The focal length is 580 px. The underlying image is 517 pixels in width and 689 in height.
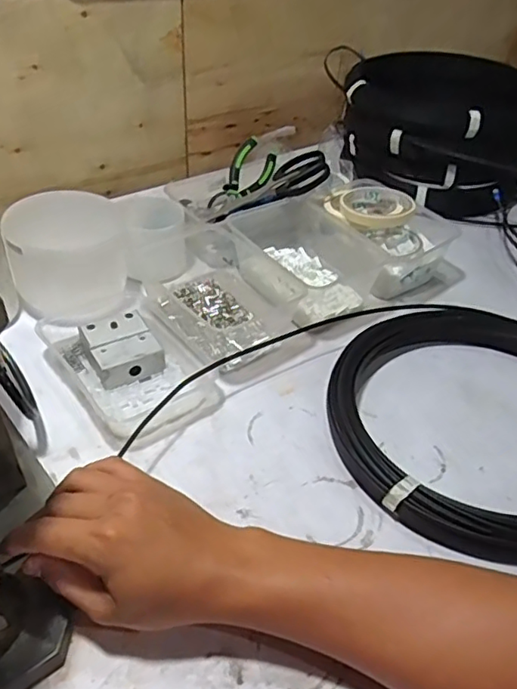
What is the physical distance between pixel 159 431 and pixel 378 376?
226mm

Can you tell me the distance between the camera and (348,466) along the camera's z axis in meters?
0.490

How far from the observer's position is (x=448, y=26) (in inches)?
52.18

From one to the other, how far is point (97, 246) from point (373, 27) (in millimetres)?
834

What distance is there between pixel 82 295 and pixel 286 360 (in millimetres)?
241

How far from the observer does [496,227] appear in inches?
32.03

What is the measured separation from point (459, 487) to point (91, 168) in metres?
0.754

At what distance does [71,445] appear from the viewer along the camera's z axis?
0.505 meters

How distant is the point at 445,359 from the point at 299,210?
10.57 inches

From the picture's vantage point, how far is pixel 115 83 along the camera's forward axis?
89.5 cm

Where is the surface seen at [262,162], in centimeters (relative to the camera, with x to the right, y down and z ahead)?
(0.6, -24.8, 79.4)

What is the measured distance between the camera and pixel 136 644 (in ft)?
1.227

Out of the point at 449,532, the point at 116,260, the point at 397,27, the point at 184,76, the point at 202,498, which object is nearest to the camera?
the point at 449,532

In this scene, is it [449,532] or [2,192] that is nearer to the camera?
[449,532]

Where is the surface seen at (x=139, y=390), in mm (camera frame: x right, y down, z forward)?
(-115, 44, 560)

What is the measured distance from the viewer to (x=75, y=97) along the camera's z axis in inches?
34.06

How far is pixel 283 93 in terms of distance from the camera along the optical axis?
1.108 metres

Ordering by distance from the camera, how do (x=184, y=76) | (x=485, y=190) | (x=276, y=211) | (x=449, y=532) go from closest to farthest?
(x=449, y=532) < (x=276, y=211) < (x=485, y=190) < (x=184, y=76)

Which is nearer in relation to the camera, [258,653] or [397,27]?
[258,653]

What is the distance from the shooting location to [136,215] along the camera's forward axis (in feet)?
2.352

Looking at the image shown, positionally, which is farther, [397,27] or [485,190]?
[397,27]

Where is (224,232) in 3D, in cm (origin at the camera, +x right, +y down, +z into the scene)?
(-3.9, -13.0, 67.1)

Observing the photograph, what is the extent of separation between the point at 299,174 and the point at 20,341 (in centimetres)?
38.5
